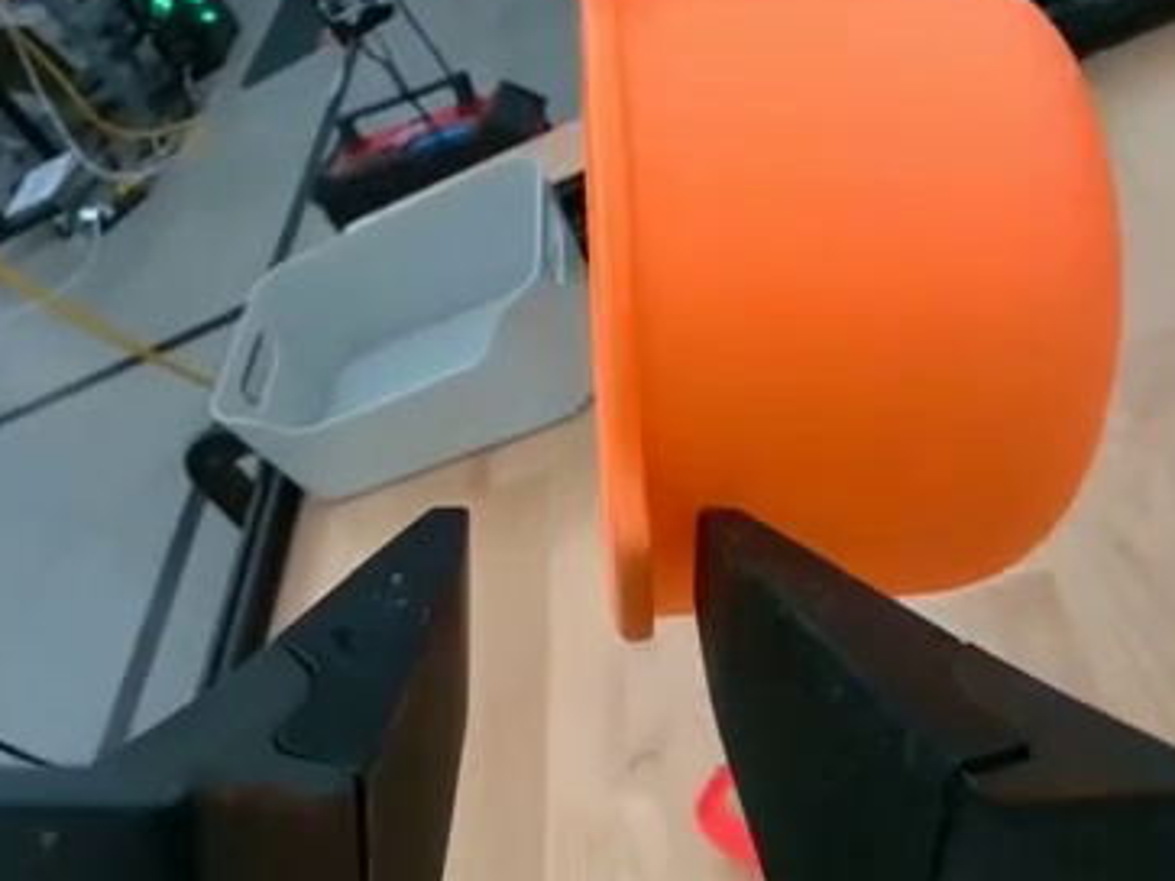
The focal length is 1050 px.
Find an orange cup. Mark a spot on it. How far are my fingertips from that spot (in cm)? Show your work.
Where the fingertips would meet: pixel (590, 572), depth ~ 11.0 cm
Orange cup: pixel (856, 221), depth ~ 12.1 cm
Forward = object depth - fingertip depth = 12.1 - 11.0 = 1.1 cm
Right of the fingertips ~ 3.2 cm
Down from the fingertips ~ -3.8 cm
Straight-line distance = sqrt(forward**2 + right**2 + down**2) = sqrt(1.1**2 + 3.2**2 + (-3.8)**2) = 5.1 cm
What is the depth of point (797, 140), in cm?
12.3
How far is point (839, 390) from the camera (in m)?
0.121
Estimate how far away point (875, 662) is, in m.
0.072
